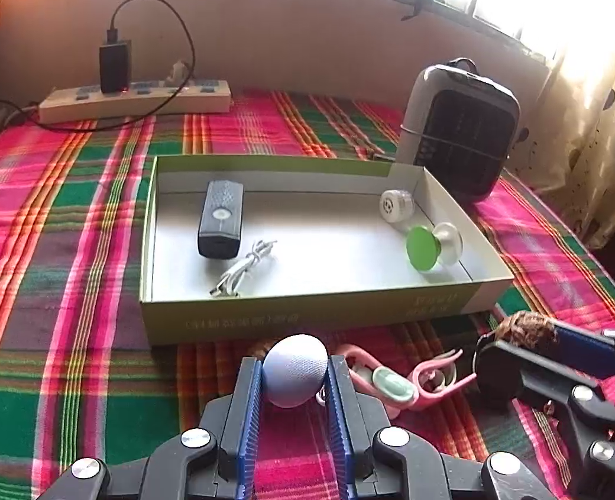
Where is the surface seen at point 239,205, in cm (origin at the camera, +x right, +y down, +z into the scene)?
(-4.6, -3.1, 24.5)

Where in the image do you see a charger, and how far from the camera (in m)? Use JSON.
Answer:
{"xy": [115, 67], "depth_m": 0.370}

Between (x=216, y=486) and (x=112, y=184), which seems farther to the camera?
(x=112, y=184)

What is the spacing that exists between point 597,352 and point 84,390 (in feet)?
0.788

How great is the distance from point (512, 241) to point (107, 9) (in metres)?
0.604

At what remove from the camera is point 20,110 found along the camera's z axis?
358 millimetres

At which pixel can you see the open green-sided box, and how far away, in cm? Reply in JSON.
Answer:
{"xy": [292, 319], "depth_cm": 18.8}

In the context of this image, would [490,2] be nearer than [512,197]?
No

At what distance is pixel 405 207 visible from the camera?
11.47 inches

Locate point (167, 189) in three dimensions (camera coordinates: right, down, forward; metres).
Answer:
(-0.111, -0.050, 0.273)

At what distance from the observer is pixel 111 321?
18.1cm

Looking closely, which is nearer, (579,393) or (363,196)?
(579,393)

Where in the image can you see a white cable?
(243,267)

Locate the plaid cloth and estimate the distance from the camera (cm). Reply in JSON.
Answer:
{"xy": [14, 346], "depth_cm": 15.1}

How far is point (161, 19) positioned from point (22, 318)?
0.460 metres

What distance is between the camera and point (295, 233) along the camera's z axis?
270 millimetres

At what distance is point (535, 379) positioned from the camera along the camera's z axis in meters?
0.109

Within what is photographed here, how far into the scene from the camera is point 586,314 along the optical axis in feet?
0.911

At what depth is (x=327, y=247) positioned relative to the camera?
10.45 inches

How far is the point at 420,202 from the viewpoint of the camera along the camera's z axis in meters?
0.336

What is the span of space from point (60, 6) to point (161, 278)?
1.581ft

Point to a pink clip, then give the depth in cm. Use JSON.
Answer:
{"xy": [401, 381], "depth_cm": 16.6}
